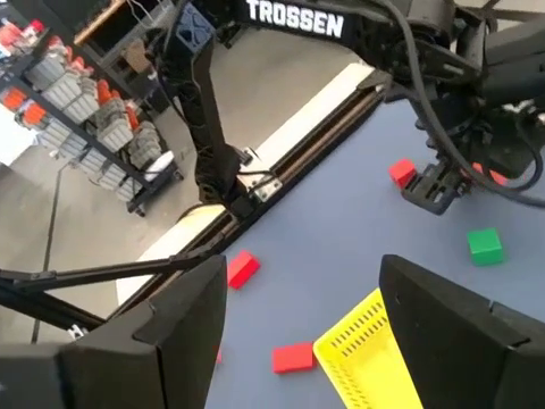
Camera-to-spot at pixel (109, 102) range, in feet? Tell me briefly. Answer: Approximately 8.9 ft.
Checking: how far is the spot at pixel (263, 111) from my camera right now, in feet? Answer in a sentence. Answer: The spot at pixel (263, 111) sits about 8.5 ft away.
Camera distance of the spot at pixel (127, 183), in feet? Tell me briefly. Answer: Somewhere near 8.7 ft.
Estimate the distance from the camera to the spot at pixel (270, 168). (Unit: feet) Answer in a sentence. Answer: The depth is 2.4 ft.
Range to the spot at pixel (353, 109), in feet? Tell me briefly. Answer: 2.3 ft.
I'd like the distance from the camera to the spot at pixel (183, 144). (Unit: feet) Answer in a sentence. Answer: The camera is 9.6 ft from the spot at pixel (183, 144).
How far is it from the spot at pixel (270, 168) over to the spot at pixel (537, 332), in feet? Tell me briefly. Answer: approx 2.2 ft
